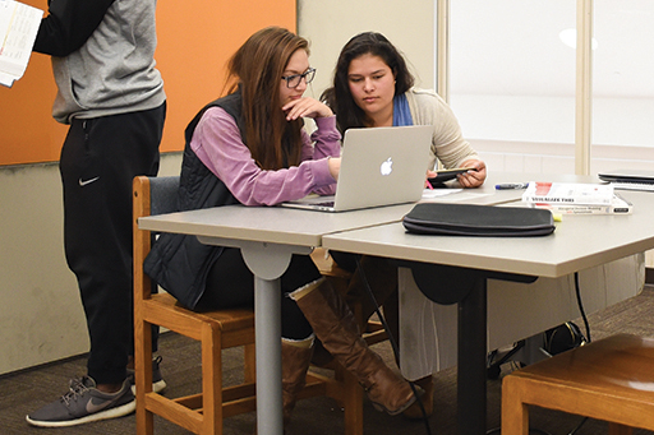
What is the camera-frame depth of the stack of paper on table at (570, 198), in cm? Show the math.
Opposite edges: (522, 201), (630, 205)
Physical size across the line of sight: about 27.8 cm
Apparent size = sqrt((630 - 522)^2 + (205 - 201)^2) = 108 px
Focal length: about 970 px
Distance from the camera = focal length * physical size / apparent size = 970 * 27.8 / 108 = 249.7 cm
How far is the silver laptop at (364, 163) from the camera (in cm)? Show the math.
Opposite edges: (283, 204), (420, 198)
Physical size across the line of sight: about 35.4 cm
Apparent size = sqrt((420 - 283)^2 + (204 - 198)^2) = 137 px
Distance from the camera = focal length * physical size / apparent size = 970 * 35.4 / 137 = 250.6 cm
